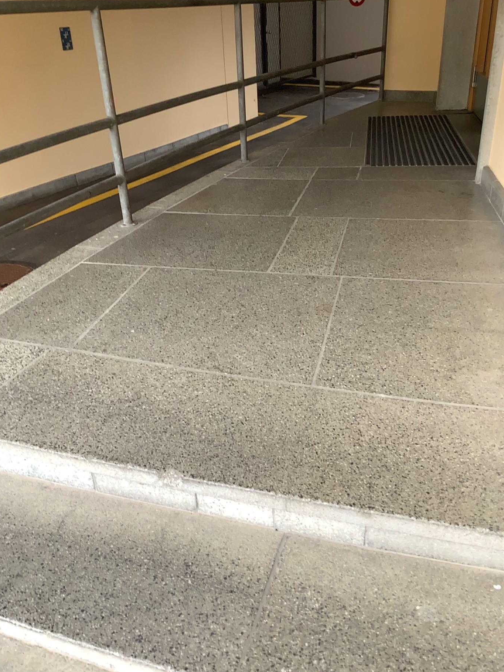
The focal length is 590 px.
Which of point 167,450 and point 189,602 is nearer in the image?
point 189,602

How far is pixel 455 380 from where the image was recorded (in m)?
1.54

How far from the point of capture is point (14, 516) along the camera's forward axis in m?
1.40

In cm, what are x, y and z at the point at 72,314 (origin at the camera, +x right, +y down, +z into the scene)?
(-61, -7, 200)

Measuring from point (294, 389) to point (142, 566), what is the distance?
1.87ft

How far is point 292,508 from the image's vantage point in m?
1.26

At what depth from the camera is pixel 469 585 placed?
3.86 feet

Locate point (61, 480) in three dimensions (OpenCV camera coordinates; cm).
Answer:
(-48, 36, 148)

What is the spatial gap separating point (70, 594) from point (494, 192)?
260 cm

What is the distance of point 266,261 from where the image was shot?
2.32 metres

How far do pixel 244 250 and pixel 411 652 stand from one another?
1.69 m

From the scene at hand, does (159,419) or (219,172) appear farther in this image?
(219,172)

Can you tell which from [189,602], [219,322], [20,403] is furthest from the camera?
[219,322]

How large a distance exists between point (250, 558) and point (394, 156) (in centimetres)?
313

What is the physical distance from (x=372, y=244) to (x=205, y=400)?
1230 mm

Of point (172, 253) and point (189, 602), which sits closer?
point (189, 602)

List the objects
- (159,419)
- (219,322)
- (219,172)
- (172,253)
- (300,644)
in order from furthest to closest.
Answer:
(219,172)
(172,253)
(219,322)
(159,419)
(300,644)

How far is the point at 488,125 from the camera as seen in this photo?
296cm

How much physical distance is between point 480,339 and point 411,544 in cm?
73

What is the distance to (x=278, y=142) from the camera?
13.9 feet

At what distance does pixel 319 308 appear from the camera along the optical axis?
6.37 feet

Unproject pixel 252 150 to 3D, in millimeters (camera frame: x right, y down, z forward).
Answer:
(7, -1250, 3940)

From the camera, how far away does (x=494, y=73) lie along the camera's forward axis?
9.35ft
